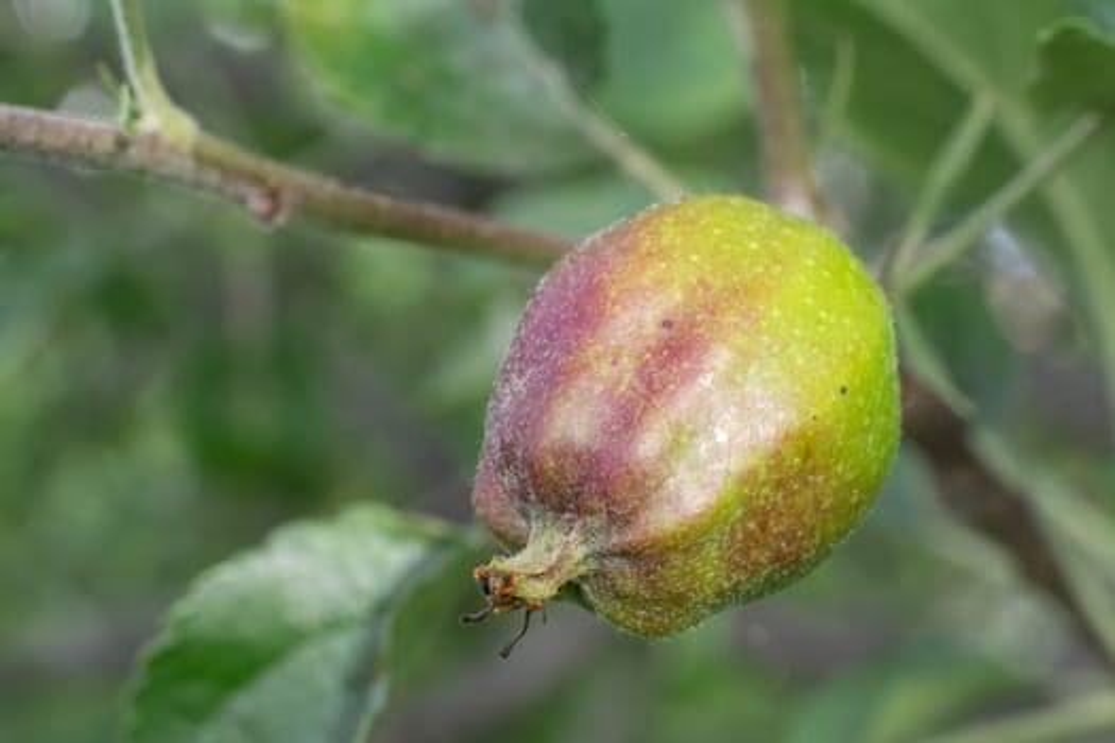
Based on this photo, what's the distance between the unripe apple at 684,417 and the thin twig at 1003,200? Report lengths in cm. Just the number. -> 5.9
What's the camera's distance to the thin twig at 1003,200? Report lengths in cm. Just the number. -> 23.2
what is distance of the unripe apple to the camera
Report lengths in cm. Just the number. -> 18.5
Guess how far the spot at 563,332 is from the lens. Report lengths in cm. Just the number. -> 19.1
ok so the spot at 795,240 and the spot at 933,323, which one is further away from the camera in this shot -> spot at 933,323
Work out how far the spot at 502,41 is from the camera's viewpoint. Report lengths in cm. Just the number. -> 29.8
